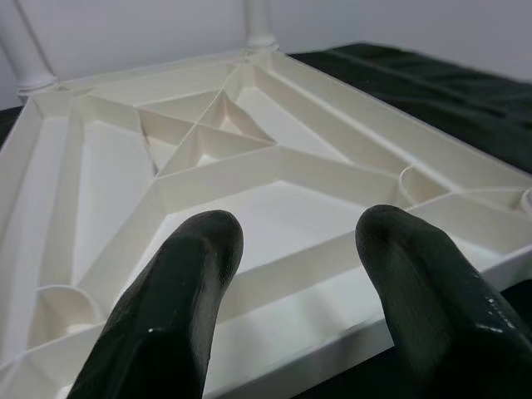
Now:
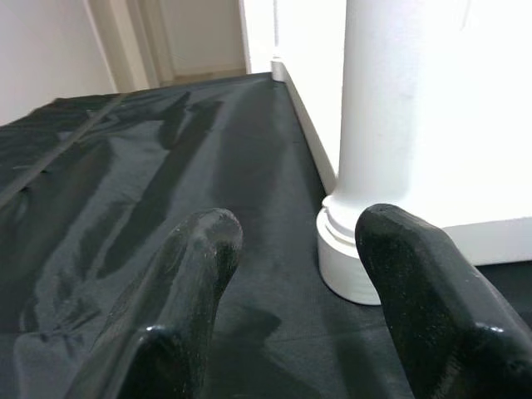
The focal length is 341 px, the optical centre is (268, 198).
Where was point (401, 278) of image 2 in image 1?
on the gripper
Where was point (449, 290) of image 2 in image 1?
on the gripper
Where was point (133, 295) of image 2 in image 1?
on the gripper
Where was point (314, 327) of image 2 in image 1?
out of view
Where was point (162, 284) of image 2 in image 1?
on the gripper
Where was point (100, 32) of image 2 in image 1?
out of view
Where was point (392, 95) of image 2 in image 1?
out of view
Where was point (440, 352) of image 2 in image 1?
on the gripper
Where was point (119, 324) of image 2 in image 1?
on the gripper
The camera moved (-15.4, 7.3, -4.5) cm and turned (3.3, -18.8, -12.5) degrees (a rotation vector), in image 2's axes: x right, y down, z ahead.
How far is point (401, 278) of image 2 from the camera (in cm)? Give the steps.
Same point in image 1: it moves with the camera, so can't triangulate
Depth ≈ 7.5 cm
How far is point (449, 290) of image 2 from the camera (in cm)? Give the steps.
Same point in image 1: it moves with the camera, so can't triangulate
Depth ≈ 6.0 cm
